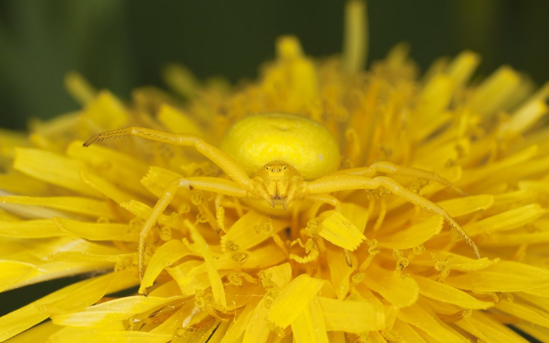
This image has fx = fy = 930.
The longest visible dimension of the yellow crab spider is 2.0 cm.
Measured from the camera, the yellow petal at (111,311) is 4.5 cm away.
